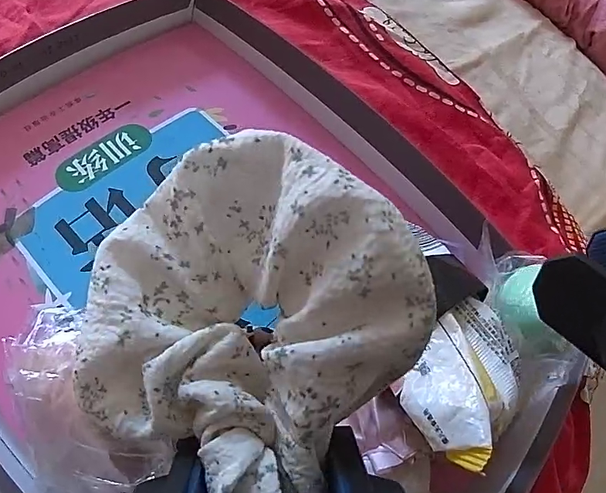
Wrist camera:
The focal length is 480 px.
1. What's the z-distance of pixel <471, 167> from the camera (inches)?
About 10.8 inches.
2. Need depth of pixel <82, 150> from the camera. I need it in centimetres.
About 20.0 centimetres.
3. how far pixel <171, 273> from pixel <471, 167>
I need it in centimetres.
About 22.3 centimetres.
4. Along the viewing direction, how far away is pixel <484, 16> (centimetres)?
About 40.4 centimetres.
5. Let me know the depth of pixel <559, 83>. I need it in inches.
About 15.6 inches.
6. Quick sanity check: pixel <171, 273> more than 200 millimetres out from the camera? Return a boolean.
False
